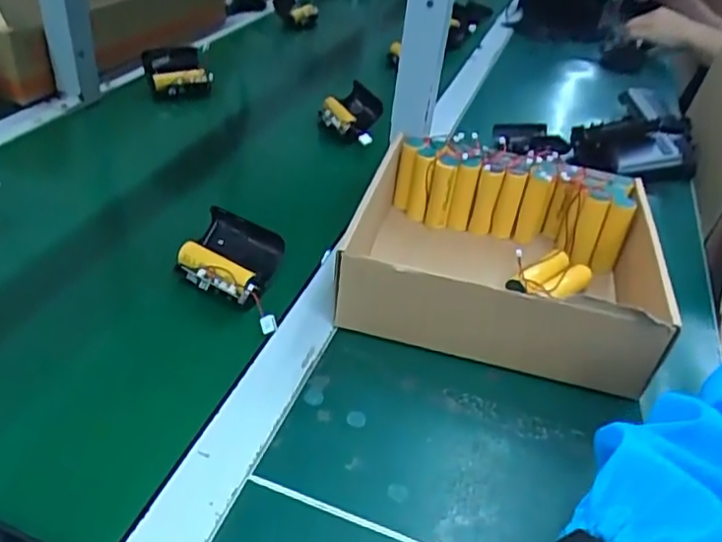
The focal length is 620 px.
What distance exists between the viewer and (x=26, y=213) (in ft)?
2.530

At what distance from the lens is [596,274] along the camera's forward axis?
579mm

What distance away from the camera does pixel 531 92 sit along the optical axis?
1148 mm

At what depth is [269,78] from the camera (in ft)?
4.061

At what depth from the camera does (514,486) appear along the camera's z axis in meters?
0.396

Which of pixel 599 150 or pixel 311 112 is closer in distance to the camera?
pixel 599 150

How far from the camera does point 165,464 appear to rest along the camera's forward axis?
90.2 centimetres

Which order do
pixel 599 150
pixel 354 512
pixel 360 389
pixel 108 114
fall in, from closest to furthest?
pixel 354 512 < pixel 360 389 < pixel 599 150 < pixel 108 114

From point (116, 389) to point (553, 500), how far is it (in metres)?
0.667

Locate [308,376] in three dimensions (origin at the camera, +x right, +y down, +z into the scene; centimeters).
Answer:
(-3.8, 7.7, 44.7)

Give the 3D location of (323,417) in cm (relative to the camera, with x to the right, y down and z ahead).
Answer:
(-2.6, 10.0, 42.1)

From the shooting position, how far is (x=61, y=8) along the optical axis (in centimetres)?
73.2

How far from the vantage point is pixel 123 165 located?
2.822 feet

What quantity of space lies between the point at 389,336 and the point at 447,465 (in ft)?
0.384

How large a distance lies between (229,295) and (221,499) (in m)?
0.176

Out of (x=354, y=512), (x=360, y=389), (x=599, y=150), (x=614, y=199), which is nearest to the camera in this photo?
(x=354, y=512)

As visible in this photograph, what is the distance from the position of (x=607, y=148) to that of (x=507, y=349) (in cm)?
37.9

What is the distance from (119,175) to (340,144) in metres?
0.319

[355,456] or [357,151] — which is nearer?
[355,456]

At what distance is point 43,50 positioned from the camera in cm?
76.6

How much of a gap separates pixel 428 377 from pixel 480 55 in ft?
2.595

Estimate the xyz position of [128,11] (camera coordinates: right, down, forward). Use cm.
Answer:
(-46.8, -52.2, 123.1)

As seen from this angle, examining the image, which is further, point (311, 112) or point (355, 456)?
point (311, 112)
